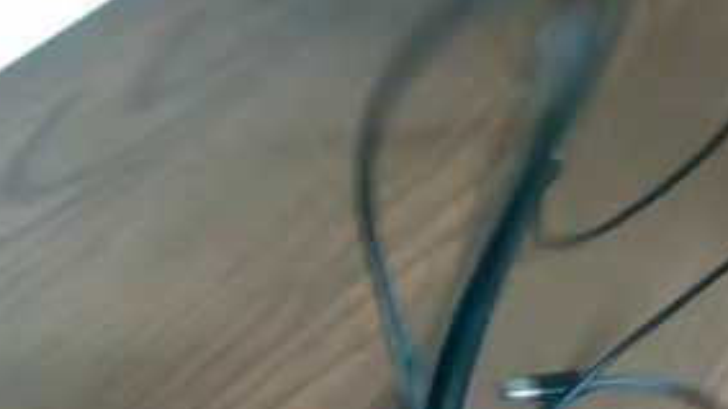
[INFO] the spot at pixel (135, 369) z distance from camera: 45.1 cm
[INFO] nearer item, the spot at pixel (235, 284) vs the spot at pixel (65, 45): the spot at pixel (235, 284)
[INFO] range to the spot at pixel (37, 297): 48.4 cm
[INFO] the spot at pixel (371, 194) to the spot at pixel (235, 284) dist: 10.1 cm
